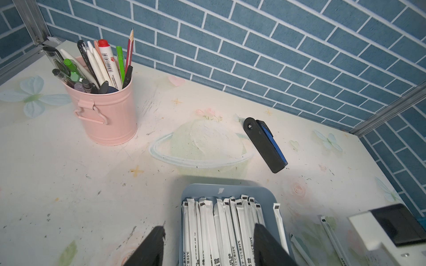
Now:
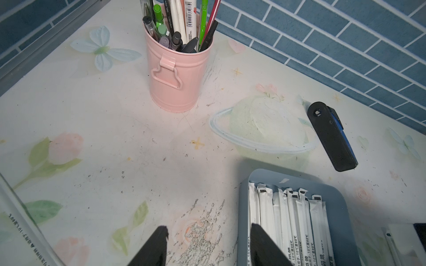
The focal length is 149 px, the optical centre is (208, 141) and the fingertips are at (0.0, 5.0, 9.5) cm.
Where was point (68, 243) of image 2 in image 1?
out of view
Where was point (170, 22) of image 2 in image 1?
[91, 70]
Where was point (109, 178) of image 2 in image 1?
[30, 224]
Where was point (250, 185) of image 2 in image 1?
[189, 201]
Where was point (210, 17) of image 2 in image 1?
[126, 63]
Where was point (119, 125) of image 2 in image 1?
[48, 167]
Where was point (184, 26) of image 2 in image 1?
[106, 71]
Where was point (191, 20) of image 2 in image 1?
[110, 66]
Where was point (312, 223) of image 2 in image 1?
[253, 225]
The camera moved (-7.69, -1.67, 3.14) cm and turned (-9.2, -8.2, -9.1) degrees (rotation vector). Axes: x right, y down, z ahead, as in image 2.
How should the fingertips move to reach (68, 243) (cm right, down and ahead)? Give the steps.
Same point in image 1: out of view, so can't triangulate
Depth by eye ≈ 17.5 cm
Right of the camera ≈ -16.4 cm
Down from the camera ≈ 11.1 cm
Offset = (right, down, depth) - fingertips = (-16.4, 11.1, 17.5) - (0.0, 5.0, 9.5) = (-16.4, 6.1, 8.0) cm
Between the fingers? no
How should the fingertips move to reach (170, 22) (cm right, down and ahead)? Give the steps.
Same point in image 1: (91, 70)
Lens distortion: small
With the camera's turn undone = (91, 70) rotated by (9.2, 8.2, 9.1) degrees = (127, 30)
Shift in x = 127 - 170 = -43 px
Pixels from centre = 127 - 208 = -81 px
Depth = (focal length × move right - pixels from centre × move ahead) / shift = (149 × (-7.69) - (-81) × 3.14) / (-43) = (-1145.81 - (-254.34)) / (-43) = -891.47 / (-43) = 20.7 cm
Right of the camera ≈ -5.2 cm
Down from the camera ≈ -15.5 cm
Offset = (right, down, depth) - fingertips = (-5.2, -15.5, 20.7) - (0.0, 5.0, 9.5) = (-5.2, -20.5, 11.2) cm
Between the fingers? no
